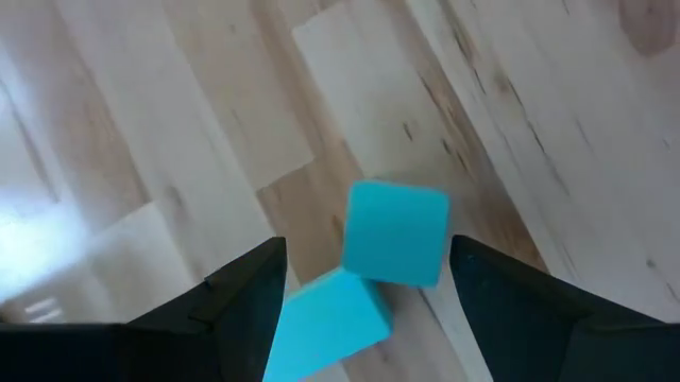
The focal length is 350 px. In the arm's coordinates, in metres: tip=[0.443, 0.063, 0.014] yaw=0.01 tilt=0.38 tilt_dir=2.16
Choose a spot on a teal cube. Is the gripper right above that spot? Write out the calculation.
Teal cube: pixel (397, 213)
Spot straight below the gripper: (374, 254)
Offset right in the picture ≈ 0.007 m
Offset up in the picture ≈ 0.014 m
Picture right, in the arm's axes = (cos(yaw), sin(yaw)) = (cos(0.01), sin(0.01)) = (1.000, 0.010)
Picture up, in the arm's axes = (-sin(yaw), cos(yaw)) = (-0.010, 1.000)
Move = offset right · picture right + offset up · picture up = 0.007 · (1.000, 0.010) + 0.014 · (-0.010, 1.000) = (0.007, 0.014) m
New position = tip + move = (0.443, 0.063) + (0.007, 0.014) = (0.450, 0.077) m
Distance to move = √(0.007² + 0.014²) = 0.016 m
Lined up (within 0.02 m)? 0.016 < 0.02, so yes
